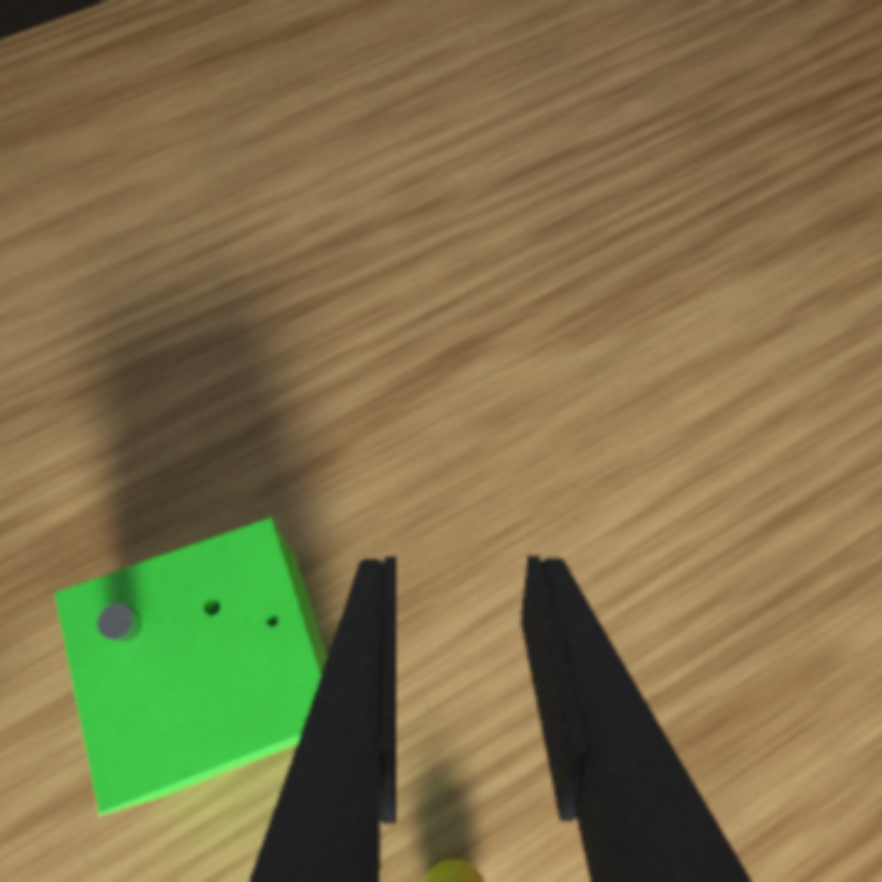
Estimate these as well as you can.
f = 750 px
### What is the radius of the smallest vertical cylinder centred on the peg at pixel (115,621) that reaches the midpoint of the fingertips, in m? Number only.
0.11

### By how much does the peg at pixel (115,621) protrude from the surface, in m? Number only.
0.01

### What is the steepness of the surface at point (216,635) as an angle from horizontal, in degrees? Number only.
0

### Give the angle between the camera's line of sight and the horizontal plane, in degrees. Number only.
69

